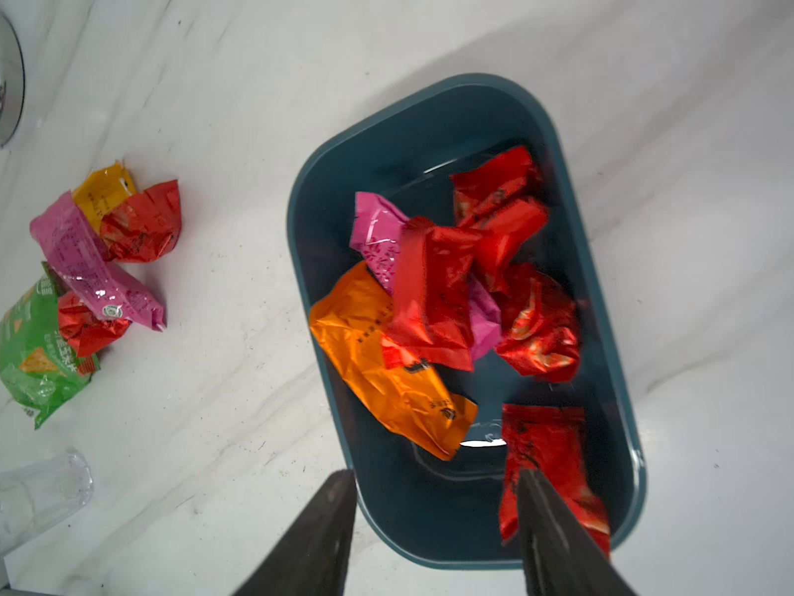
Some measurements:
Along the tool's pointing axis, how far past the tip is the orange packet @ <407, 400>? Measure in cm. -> About 10.5 cm
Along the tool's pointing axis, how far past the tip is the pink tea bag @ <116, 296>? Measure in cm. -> About 20.0 cm
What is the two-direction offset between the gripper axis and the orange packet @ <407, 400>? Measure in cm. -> 2.2 cm left and 6.6 cm down
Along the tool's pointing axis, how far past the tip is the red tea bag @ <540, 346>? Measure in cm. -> About 8.9 cm
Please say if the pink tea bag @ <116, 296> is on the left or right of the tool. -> Left
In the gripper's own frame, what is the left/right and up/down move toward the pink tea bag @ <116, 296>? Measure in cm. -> 28.8 cm left and 4.3 cm down
